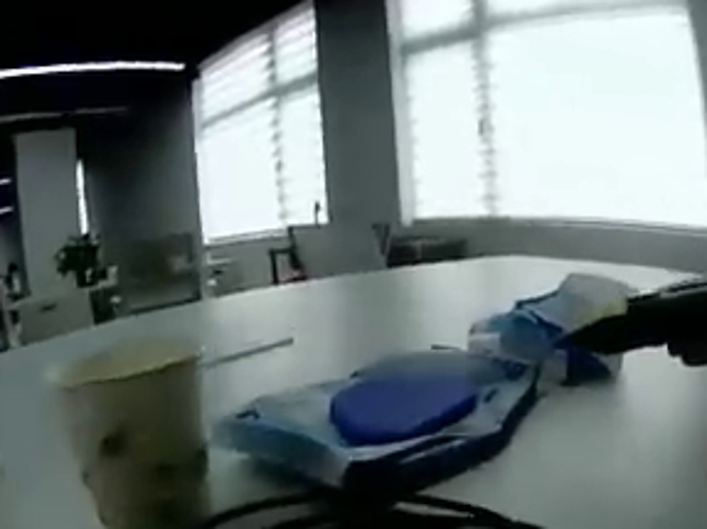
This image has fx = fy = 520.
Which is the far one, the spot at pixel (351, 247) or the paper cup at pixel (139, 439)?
The spot at pixel (351, 247) is deeper.
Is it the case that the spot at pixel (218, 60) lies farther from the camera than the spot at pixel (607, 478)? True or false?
true
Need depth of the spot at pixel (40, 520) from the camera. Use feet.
Roughly 0.7 feet.
